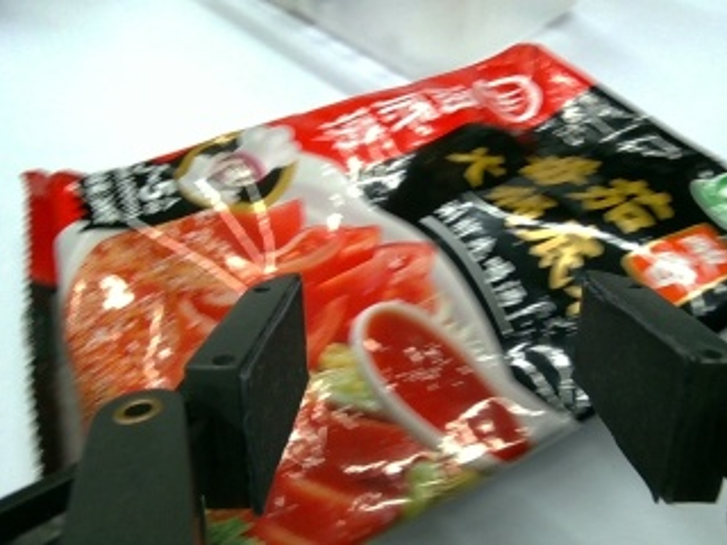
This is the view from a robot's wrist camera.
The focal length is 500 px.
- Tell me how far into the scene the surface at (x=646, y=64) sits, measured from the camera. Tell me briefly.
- 245 mm.
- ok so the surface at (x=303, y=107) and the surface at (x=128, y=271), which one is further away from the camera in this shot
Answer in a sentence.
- The surface at (x=303, y=107), it's more distant.
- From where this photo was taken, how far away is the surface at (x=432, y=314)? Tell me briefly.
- Roughly 124 mm from the viewpoint.
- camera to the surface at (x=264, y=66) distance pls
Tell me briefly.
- About 269 mm from the camera.
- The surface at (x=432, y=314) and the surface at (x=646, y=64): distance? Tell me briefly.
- About 213 mm, straight-line.
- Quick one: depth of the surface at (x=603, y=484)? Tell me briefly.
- Depth: 124 mm.
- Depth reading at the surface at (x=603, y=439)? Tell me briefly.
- Close to 131 mm.
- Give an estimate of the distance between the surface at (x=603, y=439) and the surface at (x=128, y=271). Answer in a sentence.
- I get 135 mm.
